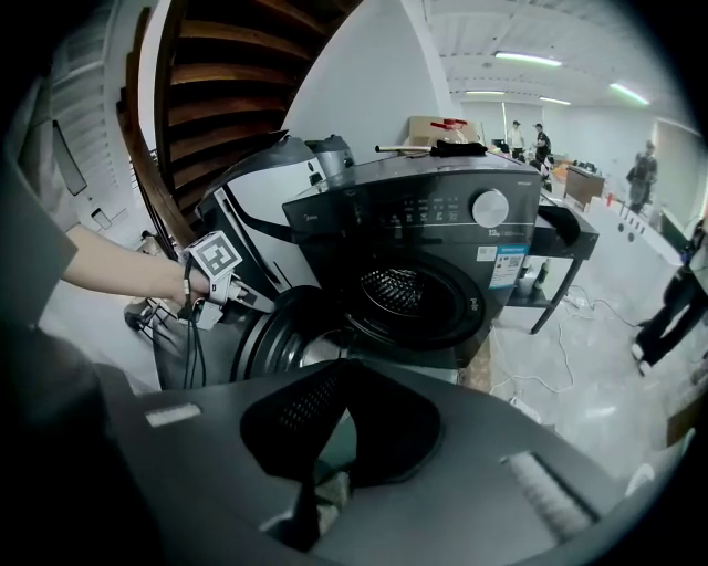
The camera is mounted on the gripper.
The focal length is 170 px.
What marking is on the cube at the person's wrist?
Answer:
It has a black-and-white square pattern like a fiducial marker.
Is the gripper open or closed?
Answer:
It looks partly open.
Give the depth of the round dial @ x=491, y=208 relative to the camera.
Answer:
21.1 cm
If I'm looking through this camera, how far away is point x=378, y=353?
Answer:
78.4 cm
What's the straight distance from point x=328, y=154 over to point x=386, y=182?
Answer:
108.4 cm
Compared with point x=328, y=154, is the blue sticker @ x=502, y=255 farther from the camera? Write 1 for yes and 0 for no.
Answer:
0
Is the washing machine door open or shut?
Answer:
Open
